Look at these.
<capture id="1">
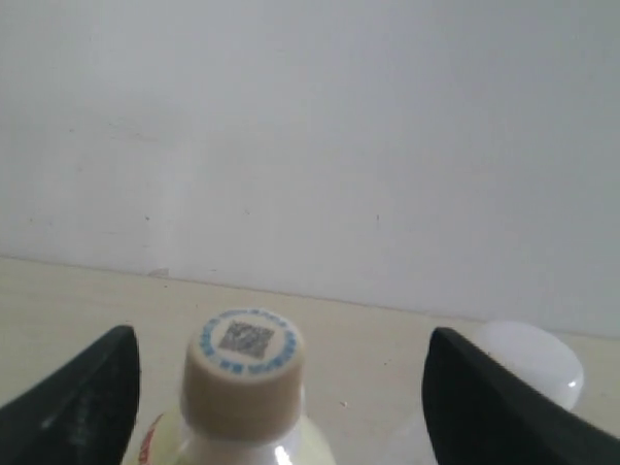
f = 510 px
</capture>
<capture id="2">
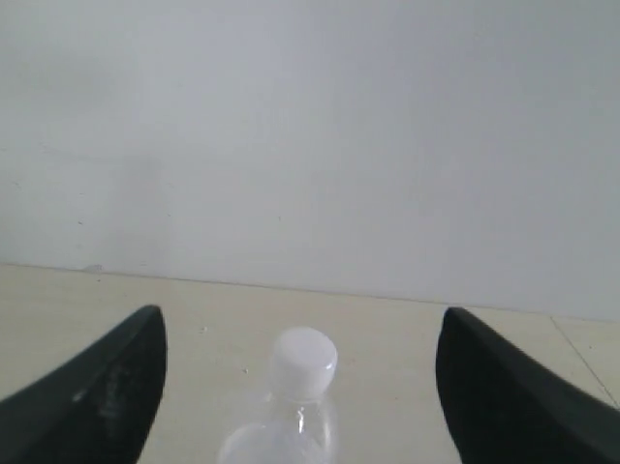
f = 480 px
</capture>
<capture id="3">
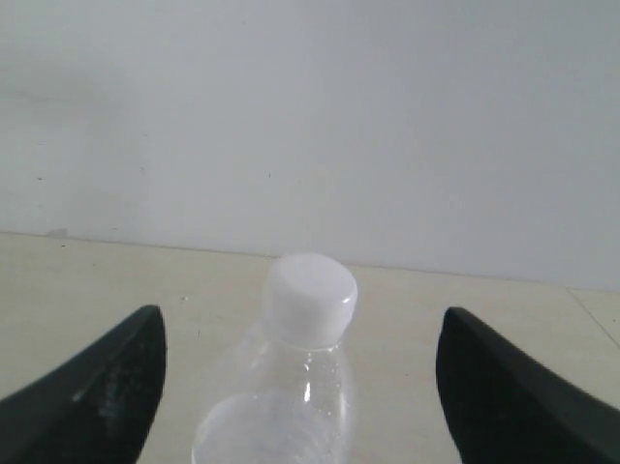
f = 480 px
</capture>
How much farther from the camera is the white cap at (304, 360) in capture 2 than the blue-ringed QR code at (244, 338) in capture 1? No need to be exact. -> 4 inches
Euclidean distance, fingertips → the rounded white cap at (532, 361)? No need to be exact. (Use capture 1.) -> 3 inches
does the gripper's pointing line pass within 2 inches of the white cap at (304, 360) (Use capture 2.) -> no
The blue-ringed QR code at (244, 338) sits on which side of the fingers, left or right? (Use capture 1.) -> left
